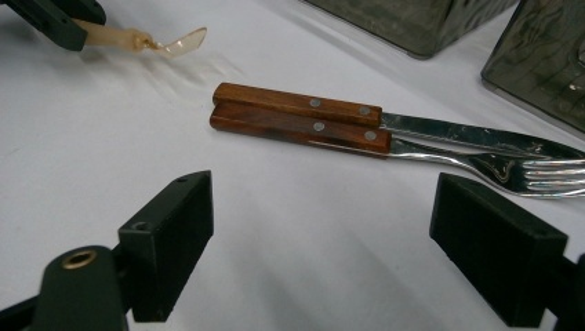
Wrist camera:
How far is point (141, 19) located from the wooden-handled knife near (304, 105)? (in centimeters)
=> 19.0 centimeters
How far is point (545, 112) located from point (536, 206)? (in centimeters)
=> 6.4 centimeters
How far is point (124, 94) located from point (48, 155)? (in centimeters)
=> 5.7 centimeters
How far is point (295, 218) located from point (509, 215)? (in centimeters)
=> 8.4 centimeters
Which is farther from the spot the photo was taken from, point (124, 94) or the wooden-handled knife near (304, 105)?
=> point (124, 94)
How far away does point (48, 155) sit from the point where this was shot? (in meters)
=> 0.167 meters
